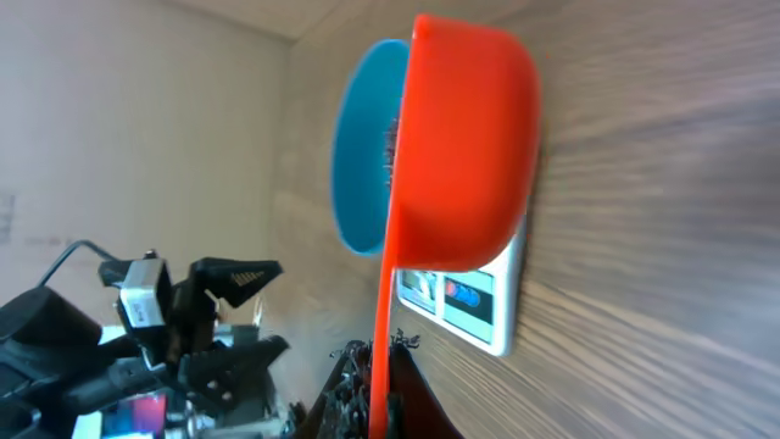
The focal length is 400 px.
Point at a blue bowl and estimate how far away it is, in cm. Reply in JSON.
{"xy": [374, 90], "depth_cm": 35.9}
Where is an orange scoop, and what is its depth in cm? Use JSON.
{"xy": [467, 146], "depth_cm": 9.4}
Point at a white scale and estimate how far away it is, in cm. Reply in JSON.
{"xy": [467, 300], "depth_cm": 32.1}
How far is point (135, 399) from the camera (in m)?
0.365
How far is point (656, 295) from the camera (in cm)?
21.4
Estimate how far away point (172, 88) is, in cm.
91.8
